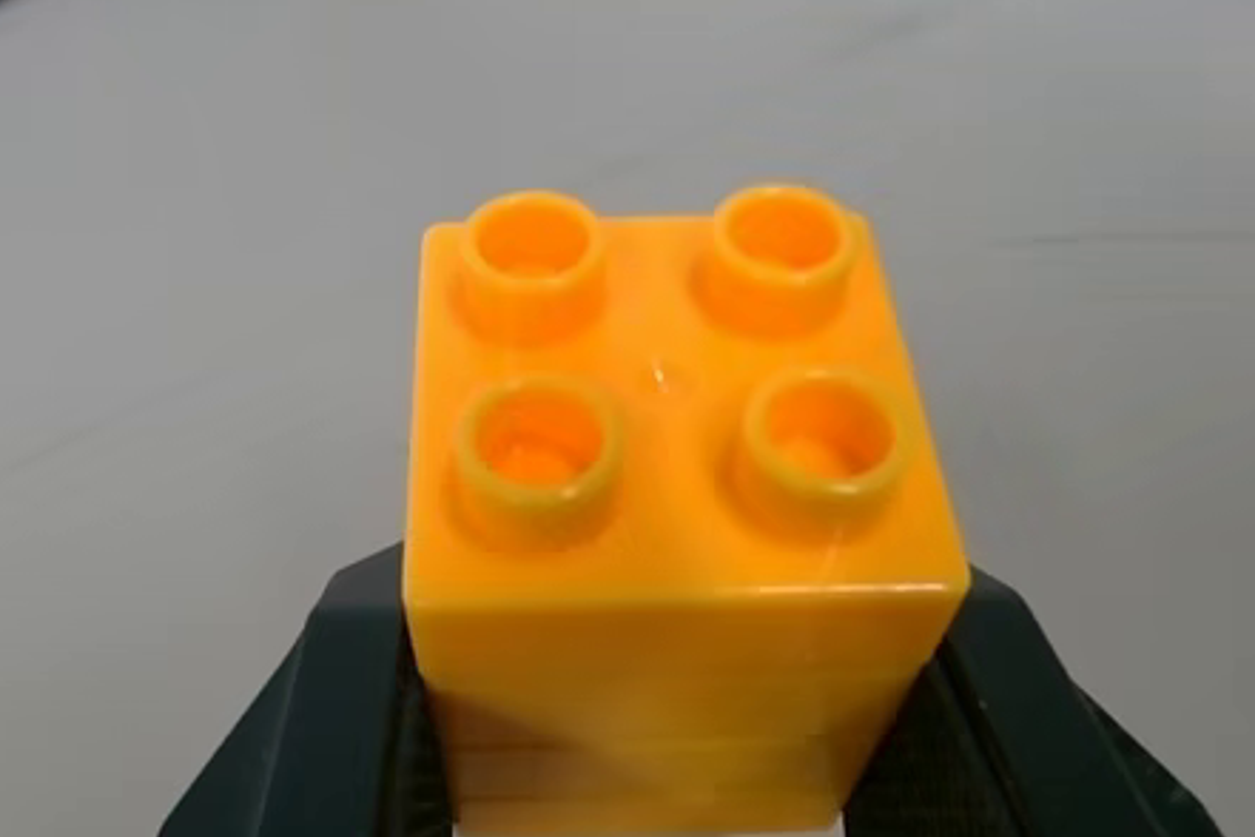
Please, the length of the orange-yellow cube at pixel <687, 570>? Answer in millimeters.
approximately 46 millimeters
The orange-yellow cube at pixel <687, 570>: how wide? Answer in millimeters.
approximately 33 millimeters
